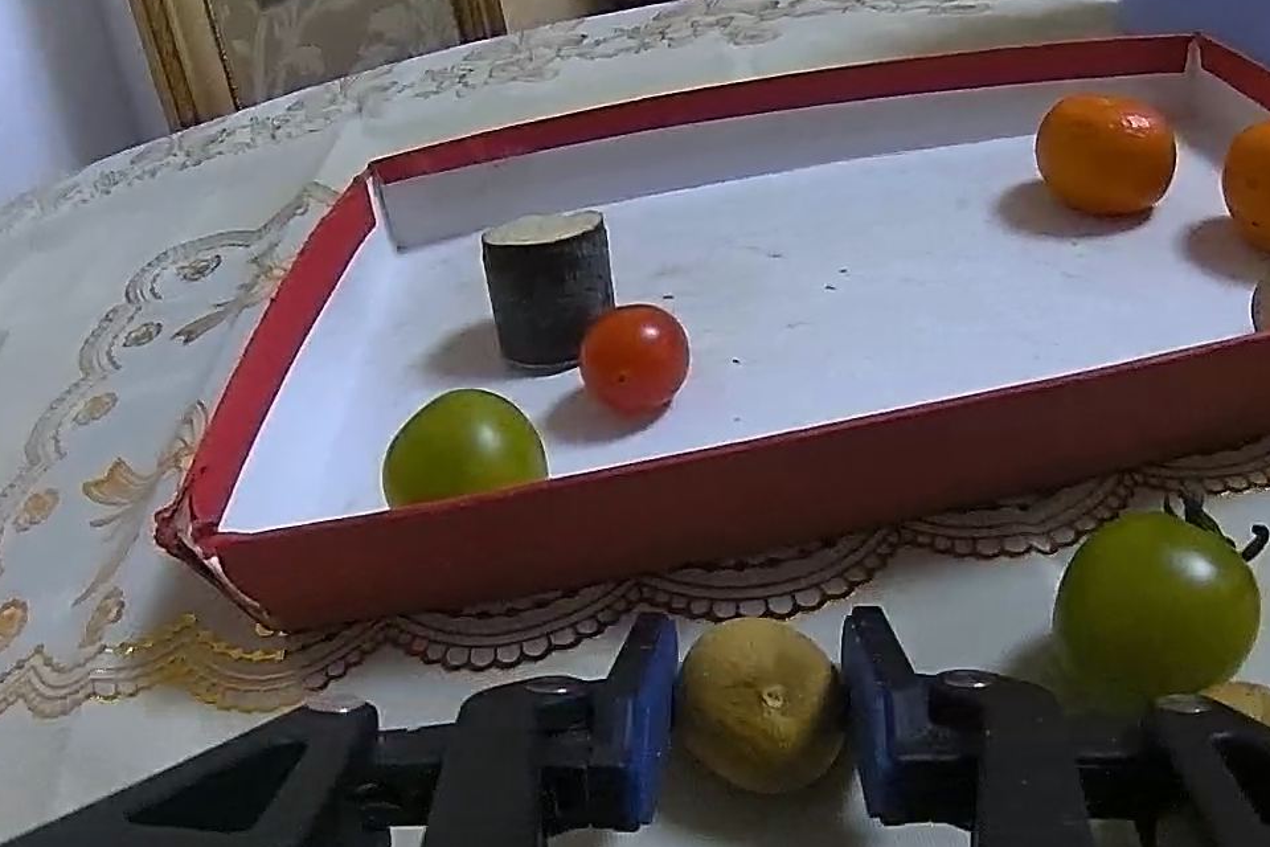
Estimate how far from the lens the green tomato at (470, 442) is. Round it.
Approx. 19 centimetres.
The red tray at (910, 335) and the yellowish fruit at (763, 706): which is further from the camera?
The red tray.
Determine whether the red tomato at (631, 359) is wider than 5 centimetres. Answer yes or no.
No.
